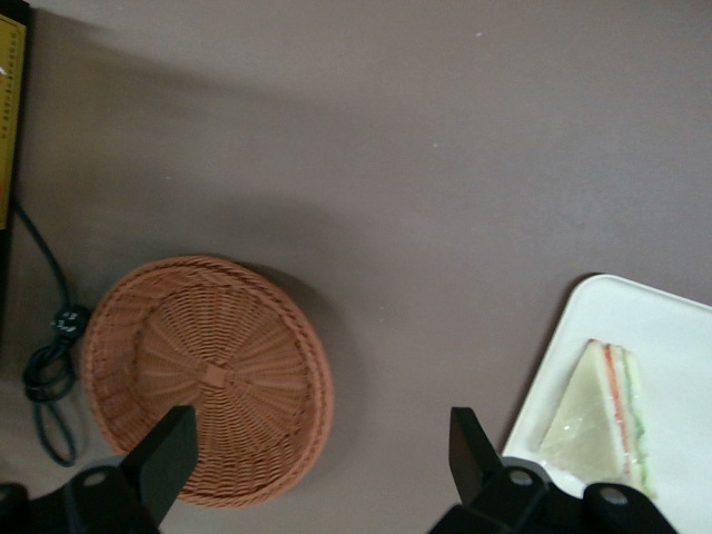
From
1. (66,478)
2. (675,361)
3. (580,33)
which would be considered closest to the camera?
(580,33)

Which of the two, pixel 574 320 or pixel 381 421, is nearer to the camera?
pixel 574 320

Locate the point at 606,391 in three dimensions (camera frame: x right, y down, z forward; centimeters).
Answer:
(26.6, 12.7, 46.0)

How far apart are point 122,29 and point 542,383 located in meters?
0.60

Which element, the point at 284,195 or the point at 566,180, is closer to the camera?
the point at 566,180

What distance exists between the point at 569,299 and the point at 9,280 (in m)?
0.67

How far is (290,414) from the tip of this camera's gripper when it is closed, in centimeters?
36.7

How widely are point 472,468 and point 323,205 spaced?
38.5cm

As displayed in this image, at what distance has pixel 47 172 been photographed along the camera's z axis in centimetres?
51.2

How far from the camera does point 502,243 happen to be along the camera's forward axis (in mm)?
453

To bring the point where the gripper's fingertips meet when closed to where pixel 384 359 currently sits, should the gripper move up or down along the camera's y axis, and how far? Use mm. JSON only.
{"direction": "down", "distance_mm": 47}

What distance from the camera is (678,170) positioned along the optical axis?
419 millimetres

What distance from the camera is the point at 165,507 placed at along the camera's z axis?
0.12 metres

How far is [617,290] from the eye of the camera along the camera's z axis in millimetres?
443

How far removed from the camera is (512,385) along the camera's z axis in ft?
1.57

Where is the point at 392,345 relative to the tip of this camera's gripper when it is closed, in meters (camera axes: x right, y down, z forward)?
(0.050, 0.030, 0.326)

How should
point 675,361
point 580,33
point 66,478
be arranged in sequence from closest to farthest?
point 580,33, point 675,361, point 66,478

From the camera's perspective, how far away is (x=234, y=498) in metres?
0.49

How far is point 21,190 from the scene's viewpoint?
52.1cm

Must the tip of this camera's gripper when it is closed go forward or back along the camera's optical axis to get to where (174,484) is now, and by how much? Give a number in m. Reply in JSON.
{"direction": "back", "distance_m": 0.034}

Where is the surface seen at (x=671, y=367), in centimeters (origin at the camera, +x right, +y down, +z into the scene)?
(32.7, 9.9, 44.9)

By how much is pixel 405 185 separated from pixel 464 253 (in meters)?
0.10

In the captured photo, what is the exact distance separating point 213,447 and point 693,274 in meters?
0.57

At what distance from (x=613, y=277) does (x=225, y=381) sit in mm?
442

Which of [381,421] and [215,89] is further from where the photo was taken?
[381,421]

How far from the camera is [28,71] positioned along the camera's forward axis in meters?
0.49

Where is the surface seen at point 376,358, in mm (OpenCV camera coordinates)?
(20, 98, 494)
